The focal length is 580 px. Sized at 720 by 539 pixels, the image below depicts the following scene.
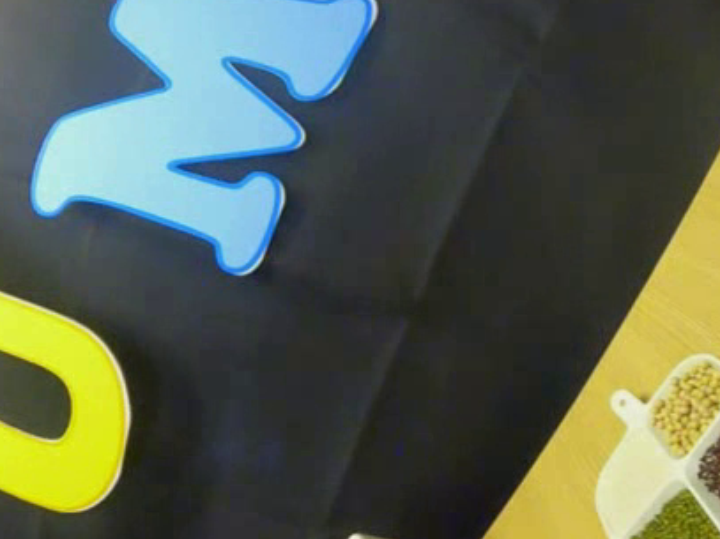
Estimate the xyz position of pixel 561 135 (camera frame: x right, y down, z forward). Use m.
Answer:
(0.191, -0.159, 0.531)

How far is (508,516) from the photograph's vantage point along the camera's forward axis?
51.9 centimetres

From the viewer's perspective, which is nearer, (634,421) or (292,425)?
(634,421)

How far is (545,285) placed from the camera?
0.557m

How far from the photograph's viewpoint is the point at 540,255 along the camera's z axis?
0.552m

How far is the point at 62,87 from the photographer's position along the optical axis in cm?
55.1

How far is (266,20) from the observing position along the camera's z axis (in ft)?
1.739

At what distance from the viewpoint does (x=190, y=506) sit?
2.015 feet

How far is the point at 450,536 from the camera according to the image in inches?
23.71

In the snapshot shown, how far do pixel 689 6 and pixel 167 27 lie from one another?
1.774 feet

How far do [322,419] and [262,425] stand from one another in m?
0.067

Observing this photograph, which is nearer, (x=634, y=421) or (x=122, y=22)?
(x=634, y=421)

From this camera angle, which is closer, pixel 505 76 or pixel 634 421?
pixel 634 421

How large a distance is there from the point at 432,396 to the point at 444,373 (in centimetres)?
3.2

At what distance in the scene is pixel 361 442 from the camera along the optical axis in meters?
0.591

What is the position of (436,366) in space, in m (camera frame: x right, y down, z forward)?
(0.078, 0.112, 0.576)

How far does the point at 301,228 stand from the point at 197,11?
298mm

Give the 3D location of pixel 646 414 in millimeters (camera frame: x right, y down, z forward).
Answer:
(214, 116, 377)

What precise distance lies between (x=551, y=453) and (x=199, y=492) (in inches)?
15.99

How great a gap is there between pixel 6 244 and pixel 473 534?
683 mm

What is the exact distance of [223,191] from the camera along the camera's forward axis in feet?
1.835
